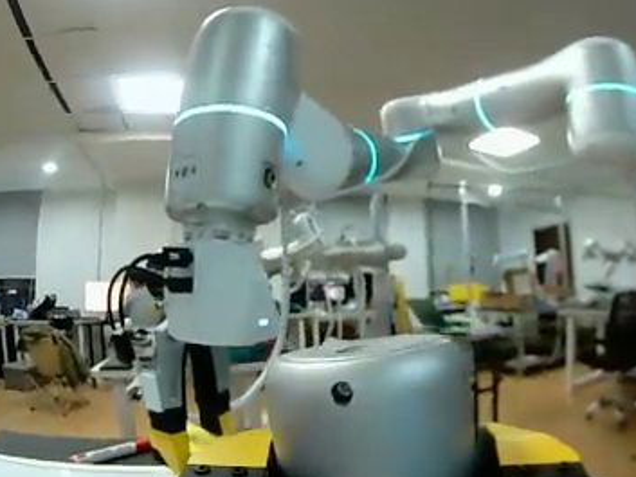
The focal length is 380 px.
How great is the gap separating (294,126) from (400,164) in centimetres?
32.2

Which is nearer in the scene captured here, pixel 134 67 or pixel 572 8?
pixel 572 8

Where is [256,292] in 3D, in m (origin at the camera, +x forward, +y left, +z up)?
(0.285, 0.047, -0.040)

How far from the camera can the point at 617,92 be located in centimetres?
35.0

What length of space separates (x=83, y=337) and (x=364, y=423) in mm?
4877

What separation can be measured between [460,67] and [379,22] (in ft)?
2.617

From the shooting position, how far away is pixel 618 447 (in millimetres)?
1334

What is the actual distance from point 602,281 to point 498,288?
1779 millimetres

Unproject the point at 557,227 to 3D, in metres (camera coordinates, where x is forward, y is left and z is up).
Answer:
(4.447, -3.214, 0.199)

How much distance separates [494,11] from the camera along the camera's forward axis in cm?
186.9

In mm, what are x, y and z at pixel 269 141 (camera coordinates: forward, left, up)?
(296, 40, 77)

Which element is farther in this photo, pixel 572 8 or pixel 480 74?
pixel 480 74

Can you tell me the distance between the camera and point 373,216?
85.34 inches

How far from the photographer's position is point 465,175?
453.6cm

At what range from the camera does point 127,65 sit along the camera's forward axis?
2434 mm

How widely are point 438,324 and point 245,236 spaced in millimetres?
2148

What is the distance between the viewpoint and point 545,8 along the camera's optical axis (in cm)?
171.4

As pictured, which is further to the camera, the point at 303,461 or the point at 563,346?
the point at 563,346

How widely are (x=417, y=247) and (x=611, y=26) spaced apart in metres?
3.376

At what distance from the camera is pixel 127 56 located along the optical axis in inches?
91.78

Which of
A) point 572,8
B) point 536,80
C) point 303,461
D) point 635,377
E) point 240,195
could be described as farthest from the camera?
point 635,377

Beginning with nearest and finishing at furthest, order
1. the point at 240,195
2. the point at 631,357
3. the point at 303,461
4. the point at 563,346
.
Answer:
1. the point at 303,461
2. the point at 240,195
3. the point at 631,357
4. the point at 563,346

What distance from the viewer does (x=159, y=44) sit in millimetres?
2256
